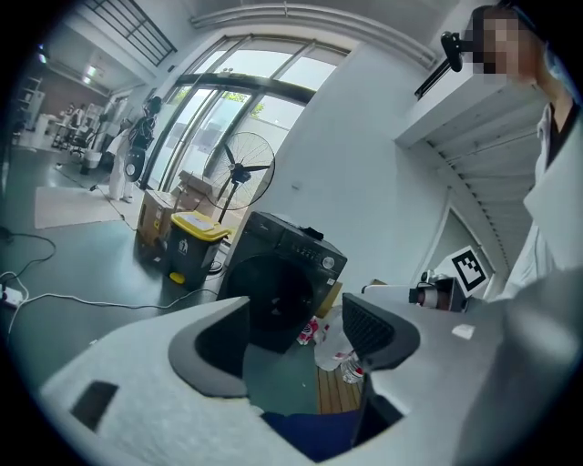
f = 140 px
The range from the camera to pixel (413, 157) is 135 cm.
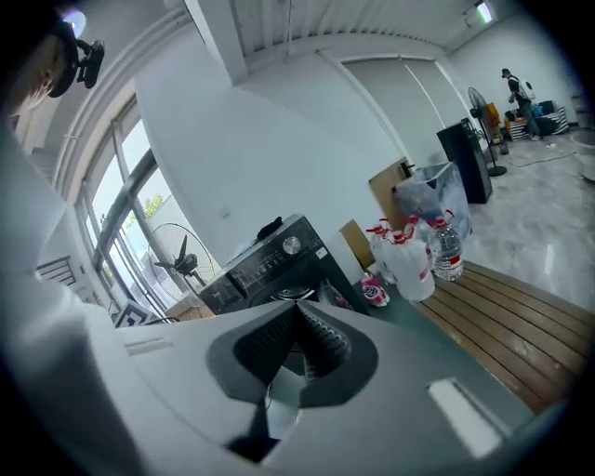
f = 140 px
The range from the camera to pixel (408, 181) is 114 cm.
